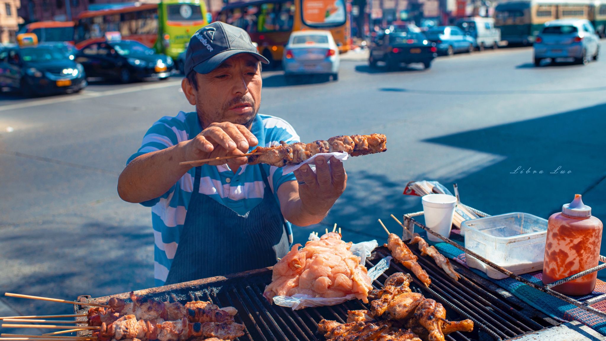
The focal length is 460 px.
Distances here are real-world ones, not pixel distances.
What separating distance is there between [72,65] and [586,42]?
68.0 ft

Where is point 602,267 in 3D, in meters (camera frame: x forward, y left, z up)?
(2.10, -1.38, -0.45)

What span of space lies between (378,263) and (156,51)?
23585mm

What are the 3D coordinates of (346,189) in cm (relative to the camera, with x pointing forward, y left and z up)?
(651, -63, -27)

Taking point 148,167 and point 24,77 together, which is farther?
point 24,77

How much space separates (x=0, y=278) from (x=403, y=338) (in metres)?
4.33

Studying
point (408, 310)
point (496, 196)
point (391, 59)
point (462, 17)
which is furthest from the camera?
point (462, 17)

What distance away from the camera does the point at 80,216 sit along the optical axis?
6020mm

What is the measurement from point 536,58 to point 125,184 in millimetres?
21705

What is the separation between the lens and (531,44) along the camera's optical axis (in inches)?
1282

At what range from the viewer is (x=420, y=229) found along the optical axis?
3699 mm

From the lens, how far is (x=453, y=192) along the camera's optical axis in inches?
229

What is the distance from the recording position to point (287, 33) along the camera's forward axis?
22781mm

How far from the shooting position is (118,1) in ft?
164

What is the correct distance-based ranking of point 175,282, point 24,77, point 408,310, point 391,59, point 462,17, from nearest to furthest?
point 408,310 < point 175,282 < point 24,77 < point 391,59 < point 462,17

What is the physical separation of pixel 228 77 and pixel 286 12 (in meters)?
21.7

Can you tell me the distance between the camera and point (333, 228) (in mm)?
5746

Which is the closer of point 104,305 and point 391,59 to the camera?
point 104,305

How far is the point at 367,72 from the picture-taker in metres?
20.1

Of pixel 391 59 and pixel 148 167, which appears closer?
pixel 148 167

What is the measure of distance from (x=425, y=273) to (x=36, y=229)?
201 inches

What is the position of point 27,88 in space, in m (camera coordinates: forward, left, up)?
(16.62, 10.01, 3.00)

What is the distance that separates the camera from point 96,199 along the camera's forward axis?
6.56m
